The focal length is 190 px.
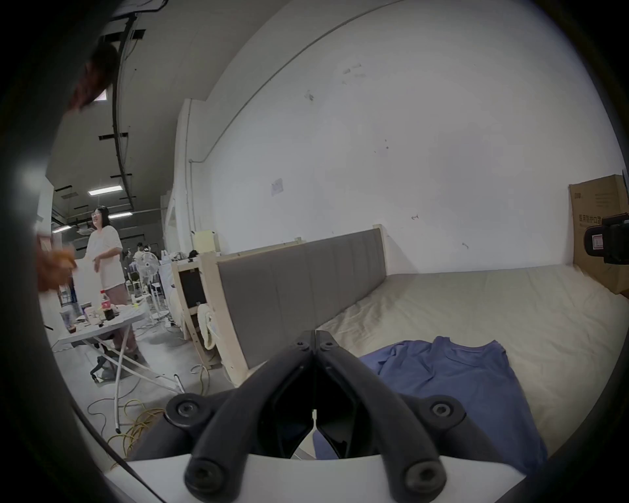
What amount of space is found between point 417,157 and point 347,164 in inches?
22.60

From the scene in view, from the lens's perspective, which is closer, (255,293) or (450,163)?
(255,293)

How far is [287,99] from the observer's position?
5.540 feet

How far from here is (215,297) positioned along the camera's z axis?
18.18 inches

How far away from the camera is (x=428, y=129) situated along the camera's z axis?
0.93 metres

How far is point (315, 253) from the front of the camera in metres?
0.76

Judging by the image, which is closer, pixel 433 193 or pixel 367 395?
pixel 367 395

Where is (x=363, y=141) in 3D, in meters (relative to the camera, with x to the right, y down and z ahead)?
(0.386, -0.874, 1.269)

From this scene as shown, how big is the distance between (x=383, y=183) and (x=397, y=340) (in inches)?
43.47

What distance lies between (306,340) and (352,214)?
1464 mm

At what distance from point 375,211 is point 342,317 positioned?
0.89 meters

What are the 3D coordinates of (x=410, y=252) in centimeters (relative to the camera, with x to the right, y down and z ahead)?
(68.4, 0.6, 121.7)

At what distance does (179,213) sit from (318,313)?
4.45 meters

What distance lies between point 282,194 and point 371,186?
3.468 feet

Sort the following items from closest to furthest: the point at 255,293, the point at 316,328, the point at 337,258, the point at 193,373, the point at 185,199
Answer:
1. the point at 255,293
2. the point at 316,328
3. the point at 337,258
4. the point at 193,373
5. the point at 185,199

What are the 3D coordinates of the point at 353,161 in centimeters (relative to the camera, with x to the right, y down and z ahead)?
(31.3, -73.7, 137.0)

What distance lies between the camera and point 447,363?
342 mm

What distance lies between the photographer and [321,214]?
1.69m

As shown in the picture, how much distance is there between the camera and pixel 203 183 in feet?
12.28

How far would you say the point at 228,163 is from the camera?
2782 mm

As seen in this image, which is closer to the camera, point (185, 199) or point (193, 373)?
point (193, 373)

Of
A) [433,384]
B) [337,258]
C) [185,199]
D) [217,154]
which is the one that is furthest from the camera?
[185,199]

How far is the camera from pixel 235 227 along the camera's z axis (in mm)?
2885
